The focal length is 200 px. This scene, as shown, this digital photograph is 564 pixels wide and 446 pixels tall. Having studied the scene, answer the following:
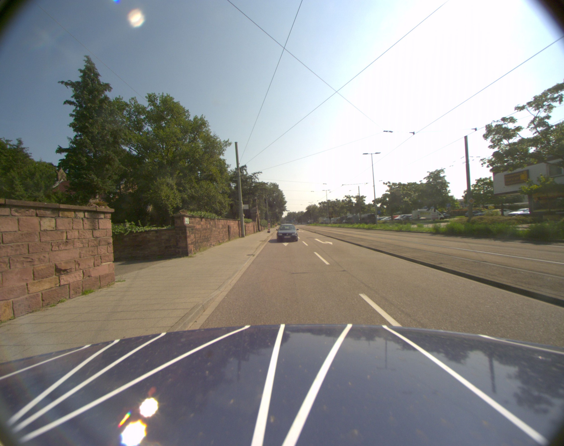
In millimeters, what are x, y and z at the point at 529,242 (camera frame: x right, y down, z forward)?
(11355, 786, 9125)

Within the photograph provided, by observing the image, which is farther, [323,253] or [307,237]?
[307,237]

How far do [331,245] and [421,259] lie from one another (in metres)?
6.29

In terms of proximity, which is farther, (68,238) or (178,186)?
(178,186)

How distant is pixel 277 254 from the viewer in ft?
33.9

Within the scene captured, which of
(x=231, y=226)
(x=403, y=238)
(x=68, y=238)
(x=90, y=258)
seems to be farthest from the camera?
(x=231, y=226)

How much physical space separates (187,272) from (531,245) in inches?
564

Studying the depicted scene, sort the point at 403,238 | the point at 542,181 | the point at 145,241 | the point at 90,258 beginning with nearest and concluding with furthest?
1. the point at 90,258
2. the point at 145,241
3. the point at 403,238
4. the point at 542,181

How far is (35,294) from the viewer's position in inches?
140

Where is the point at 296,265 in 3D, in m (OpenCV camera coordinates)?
(0.51, 1.55, 7.71)

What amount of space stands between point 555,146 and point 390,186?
26.9 meters

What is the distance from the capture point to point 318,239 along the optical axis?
18316 mm

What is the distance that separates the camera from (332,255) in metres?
9.59

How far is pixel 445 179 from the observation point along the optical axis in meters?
35.4

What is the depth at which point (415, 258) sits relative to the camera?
7725 mm

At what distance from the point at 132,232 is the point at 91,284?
6.34 m

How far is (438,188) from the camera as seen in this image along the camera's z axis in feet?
117

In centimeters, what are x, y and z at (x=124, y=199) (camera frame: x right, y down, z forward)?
(-1938, -311, 2419)

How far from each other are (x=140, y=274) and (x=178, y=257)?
248cm

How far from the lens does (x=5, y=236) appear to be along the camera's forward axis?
127 inches

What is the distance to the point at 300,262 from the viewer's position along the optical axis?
8.27 m

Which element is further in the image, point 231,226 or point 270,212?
point 270,212

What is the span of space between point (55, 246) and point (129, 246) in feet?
22.6
